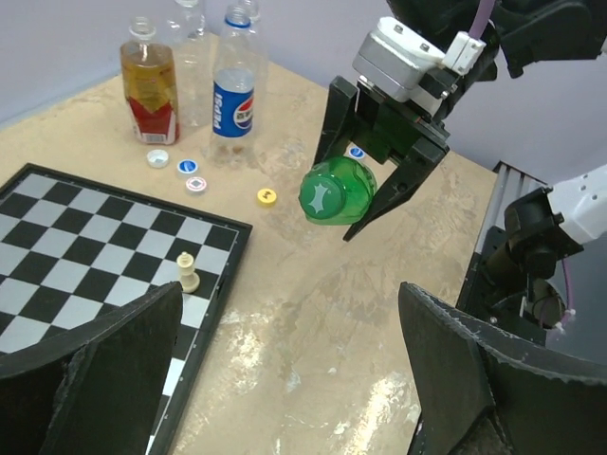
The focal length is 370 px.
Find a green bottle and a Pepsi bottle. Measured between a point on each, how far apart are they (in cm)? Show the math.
Green bottle: pixel (338, 189), depth ≈ 24.5 cm
Pepsi bottle: pixel (234, 70), depth ≈ 46.5 cm
Offset in the image plane ≈ 20.8 cm
Depth offset = 46.5 - 24.5 = 22.0 cm
Total distance = √(offset in the image plane² + depth offset²) = √(20.8² + 22.0²) = 30.3 cm
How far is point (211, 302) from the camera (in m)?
0.42
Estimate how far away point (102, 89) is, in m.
0.65
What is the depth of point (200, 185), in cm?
54.1
